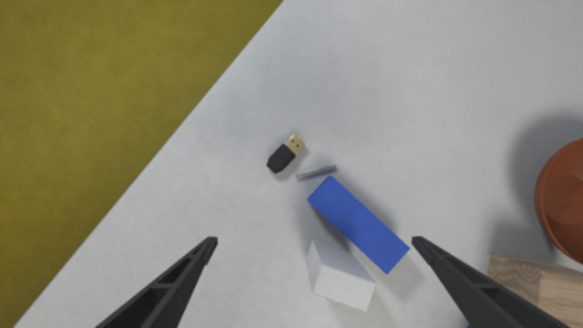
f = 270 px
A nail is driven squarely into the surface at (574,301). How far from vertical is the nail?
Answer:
About 0°.
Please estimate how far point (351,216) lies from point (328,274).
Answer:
About 2.1 inches.
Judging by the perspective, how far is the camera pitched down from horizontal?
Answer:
About 86°.
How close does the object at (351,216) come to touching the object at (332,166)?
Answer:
About 0.2 inches.
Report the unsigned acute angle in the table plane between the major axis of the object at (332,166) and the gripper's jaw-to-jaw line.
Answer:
About 15°.
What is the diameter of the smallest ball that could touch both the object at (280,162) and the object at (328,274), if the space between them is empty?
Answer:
About 2.4 inches.
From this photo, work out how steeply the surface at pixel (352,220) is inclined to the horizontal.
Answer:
About 0°.
